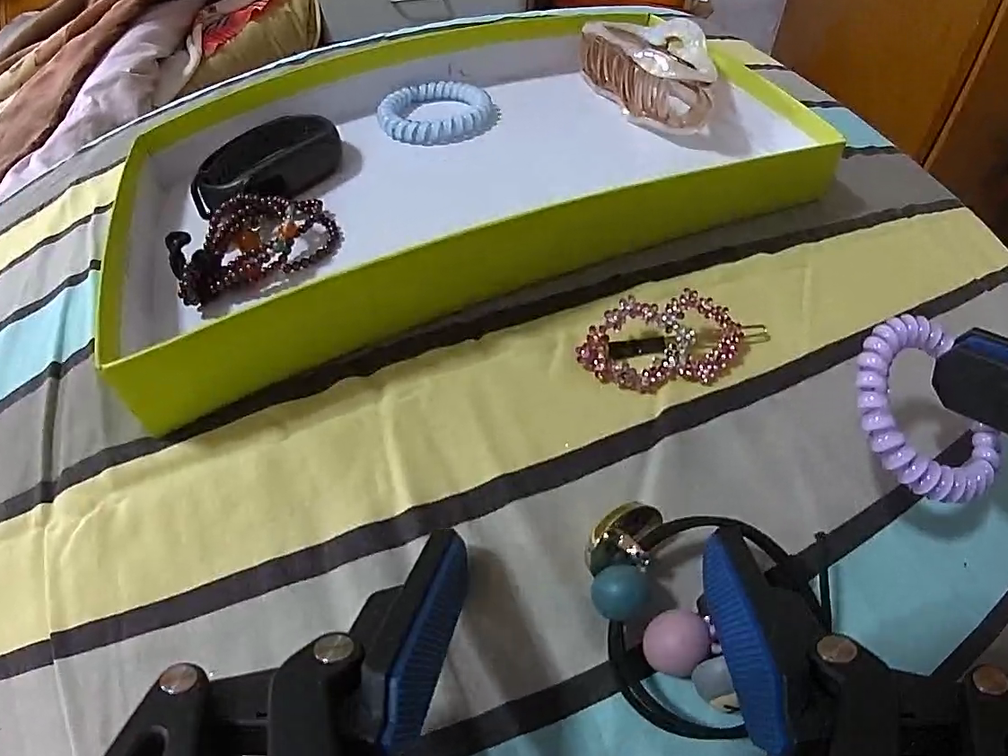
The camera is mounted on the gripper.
How far is the teal bead from me, looking through this camera? Use inches. Round it. Answer: 4in
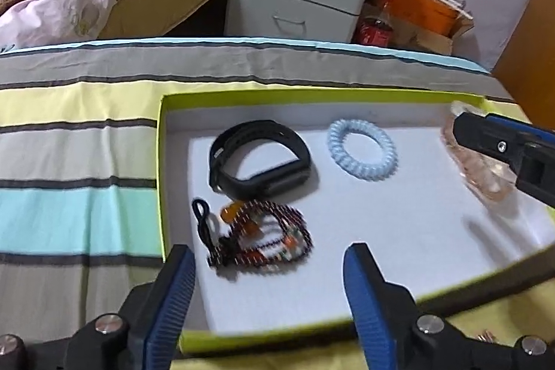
How far is the striped cloth at pixel [28, 233] from me, looking through this camera? Use inches. Round it. Answer: 7in
